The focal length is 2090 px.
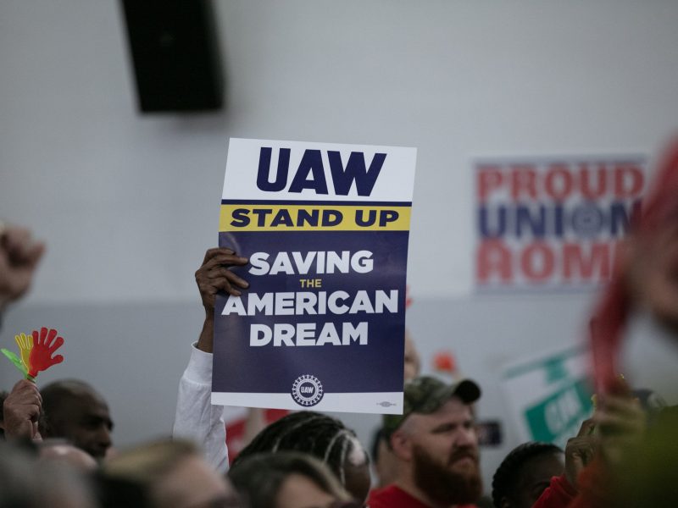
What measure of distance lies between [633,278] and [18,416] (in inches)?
102

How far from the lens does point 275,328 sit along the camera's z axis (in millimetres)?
4062

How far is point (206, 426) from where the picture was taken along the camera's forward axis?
4062 mm

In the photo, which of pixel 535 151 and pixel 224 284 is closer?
pixel 224 284

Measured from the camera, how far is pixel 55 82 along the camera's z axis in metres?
11.0

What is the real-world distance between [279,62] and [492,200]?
137 cm

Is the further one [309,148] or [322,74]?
[322,74]

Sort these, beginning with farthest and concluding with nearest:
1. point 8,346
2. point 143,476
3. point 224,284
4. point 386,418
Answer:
point 8,346
point 386,418
point 224,284
point 143,476

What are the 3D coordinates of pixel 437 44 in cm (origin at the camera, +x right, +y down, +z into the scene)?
(51, -109, 1084)

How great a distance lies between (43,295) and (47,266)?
0.15 m

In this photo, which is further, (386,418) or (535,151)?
(535,151)

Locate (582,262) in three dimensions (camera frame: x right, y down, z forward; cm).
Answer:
(122, 4, 1049)

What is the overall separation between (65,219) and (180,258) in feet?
2.12

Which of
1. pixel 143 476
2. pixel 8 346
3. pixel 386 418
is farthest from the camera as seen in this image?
pixel 8 346

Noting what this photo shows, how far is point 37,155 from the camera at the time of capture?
11.0m

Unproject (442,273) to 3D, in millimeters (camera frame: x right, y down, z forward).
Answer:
(525, 97, 10594)

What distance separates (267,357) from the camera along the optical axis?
13.3 feet

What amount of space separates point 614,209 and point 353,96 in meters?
1.47

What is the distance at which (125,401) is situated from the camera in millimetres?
10430

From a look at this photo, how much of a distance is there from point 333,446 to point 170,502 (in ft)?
4.95

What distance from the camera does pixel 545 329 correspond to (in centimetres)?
1038

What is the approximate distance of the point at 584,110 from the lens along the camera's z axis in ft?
35.3

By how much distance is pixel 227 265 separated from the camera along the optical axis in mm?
4086
